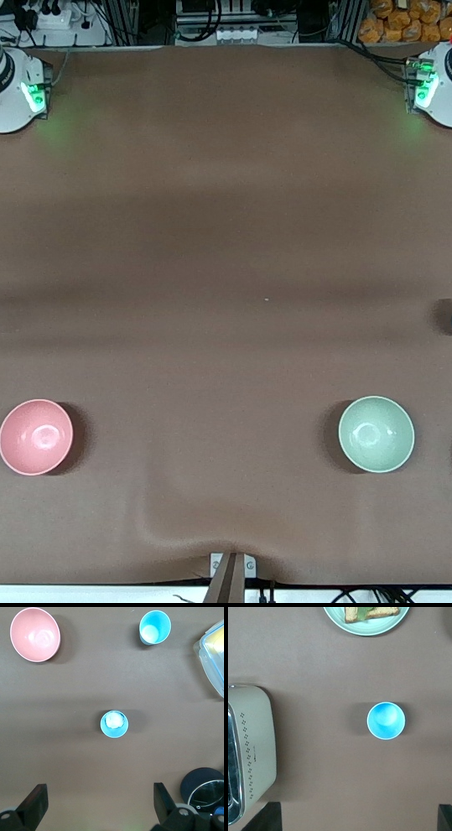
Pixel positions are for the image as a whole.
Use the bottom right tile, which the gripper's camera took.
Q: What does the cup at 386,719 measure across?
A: roughly 0.085 metres
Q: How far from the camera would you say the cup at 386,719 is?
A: It's 0.617 metres away.
